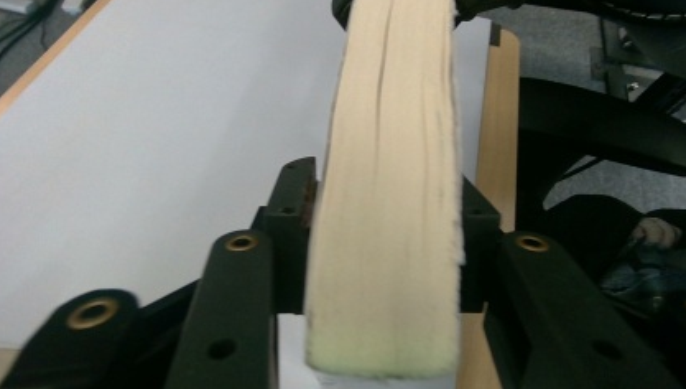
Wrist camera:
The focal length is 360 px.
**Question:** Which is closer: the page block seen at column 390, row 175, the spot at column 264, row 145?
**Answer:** The page block seen at column 390, row 175, by the look of it.

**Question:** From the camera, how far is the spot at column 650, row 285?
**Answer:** Somewhere near 31.5cm.

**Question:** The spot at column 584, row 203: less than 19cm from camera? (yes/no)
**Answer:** no

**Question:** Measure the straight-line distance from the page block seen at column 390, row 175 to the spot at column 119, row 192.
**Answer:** They're about 35.1cm apart.

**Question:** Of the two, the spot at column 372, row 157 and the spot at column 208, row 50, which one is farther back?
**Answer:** The spot at column 208, row 50 is more distant.

